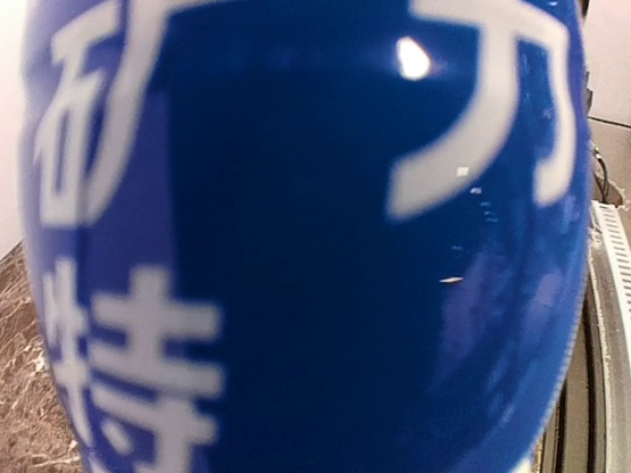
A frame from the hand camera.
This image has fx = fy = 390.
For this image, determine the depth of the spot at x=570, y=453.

22.3cm.

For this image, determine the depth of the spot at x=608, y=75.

59.6cm.

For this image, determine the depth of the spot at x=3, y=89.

43.5cm.

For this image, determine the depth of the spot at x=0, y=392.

28.8cm.

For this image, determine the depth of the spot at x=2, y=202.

47.6cm.

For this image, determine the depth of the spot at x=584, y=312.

31.9cm.

